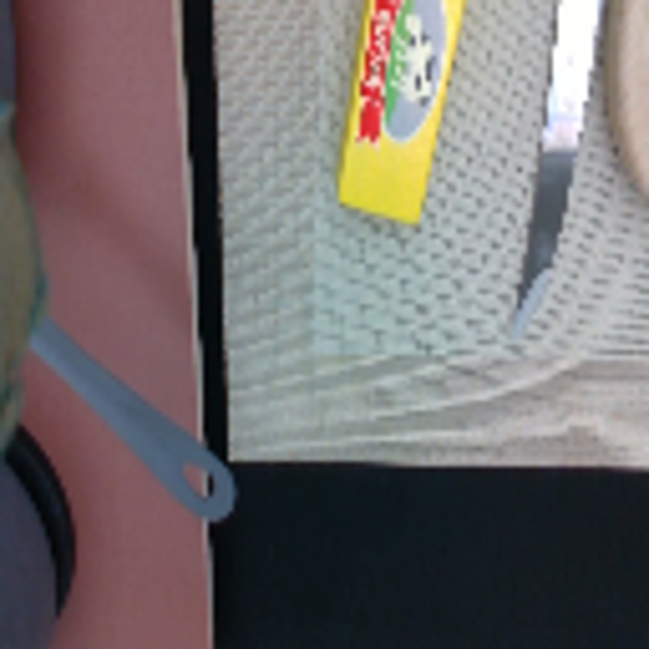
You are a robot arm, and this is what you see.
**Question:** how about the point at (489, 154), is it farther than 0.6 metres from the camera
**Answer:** no

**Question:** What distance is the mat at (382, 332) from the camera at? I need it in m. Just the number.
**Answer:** 0.294

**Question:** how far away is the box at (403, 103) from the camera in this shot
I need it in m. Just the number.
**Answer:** 0.260

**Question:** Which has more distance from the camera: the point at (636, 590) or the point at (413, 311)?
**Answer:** point at (636, 590)

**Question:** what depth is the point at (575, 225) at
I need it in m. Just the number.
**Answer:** 0.283

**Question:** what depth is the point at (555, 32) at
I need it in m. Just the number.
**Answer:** 0.259

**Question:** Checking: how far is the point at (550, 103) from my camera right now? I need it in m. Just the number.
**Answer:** 0.267

